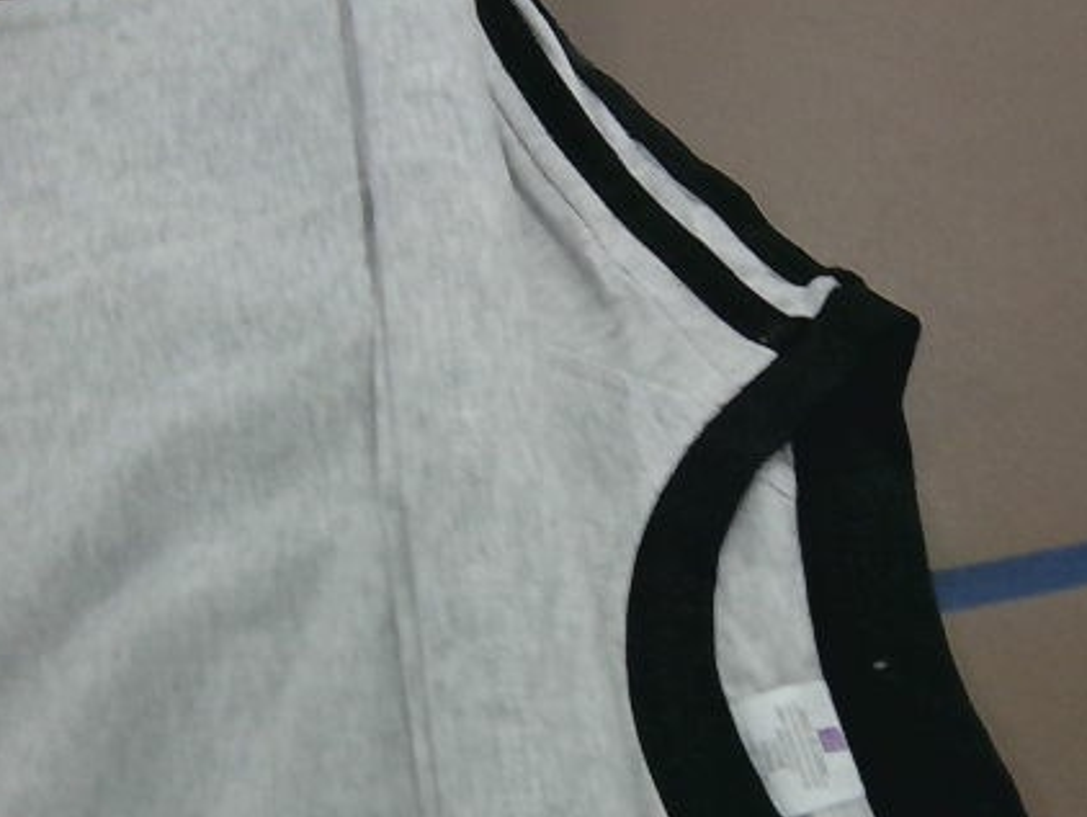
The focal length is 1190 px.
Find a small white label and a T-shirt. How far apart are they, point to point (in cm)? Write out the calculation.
Small white label: at (792, 735), depth ≈ 24.9 cm
T-shirt: at (392, 676), depth ≈ 25.7 cm
Gap in the image plane ≈ 8.6 cm
Depth gap = 25.7 - 24.9 = 0.8 cm
Total distance = sqrt(gap in the image plane^2 + depth gap^2) = sqrt(8.6^2 + 0.8^2) = 8.6 cm
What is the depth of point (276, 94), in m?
0.340
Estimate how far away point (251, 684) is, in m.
0.257
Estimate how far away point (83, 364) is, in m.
0.300
